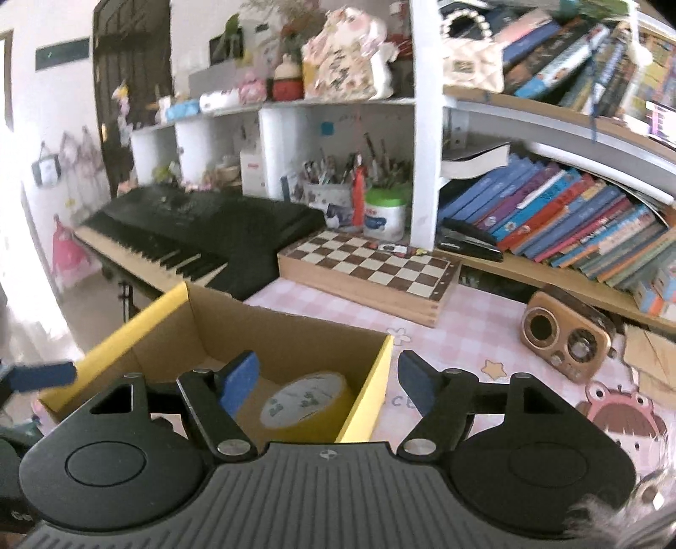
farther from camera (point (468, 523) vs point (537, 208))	point (537, 208)
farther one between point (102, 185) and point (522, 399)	point (102, 185)
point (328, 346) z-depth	27.9 centimeters
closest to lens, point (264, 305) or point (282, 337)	point (282, 337)
